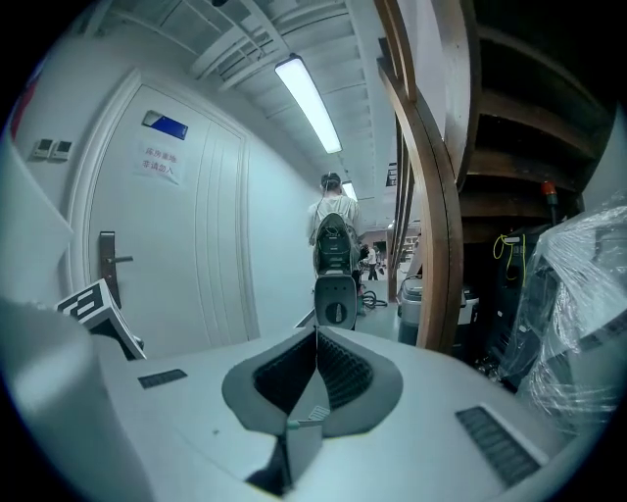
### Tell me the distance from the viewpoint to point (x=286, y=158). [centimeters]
Relative to the camera, point (x=286, y=158) sits at a depth of 197.9 centimeters.

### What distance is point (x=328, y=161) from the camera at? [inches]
From the lens, point (x=328, y=161) is about 108.4 inches away.

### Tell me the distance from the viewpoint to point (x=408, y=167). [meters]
Point (x=408, y=167) has a depth from the camera of 1.134 meters.

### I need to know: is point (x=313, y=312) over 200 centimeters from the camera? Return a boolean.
true

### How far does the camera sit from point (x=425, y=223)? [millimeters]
The distance between the lens and point (x=425, y=223) is 701 millimeters.

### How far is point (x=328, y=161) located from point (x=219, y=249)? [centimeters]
Point (x=219, y=249) lies at a distance from point (x=328, y=161) of about 272.8 centimeters.

